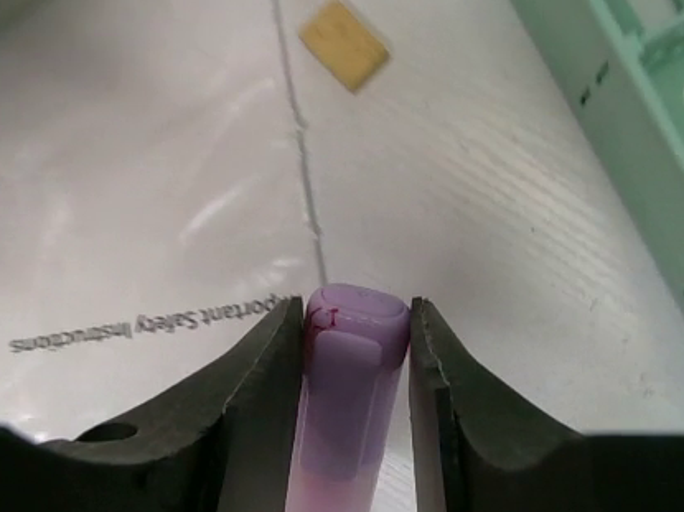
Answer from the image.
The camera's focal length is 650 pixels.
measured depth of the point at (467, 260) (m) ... 0.26
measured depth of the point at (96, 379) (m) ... 0.29
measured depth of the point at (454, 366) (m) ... 0.10
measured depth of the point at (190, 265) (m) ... 0.29
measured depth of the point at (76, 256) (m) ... 0.29
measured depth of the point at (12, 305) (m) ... 0.30
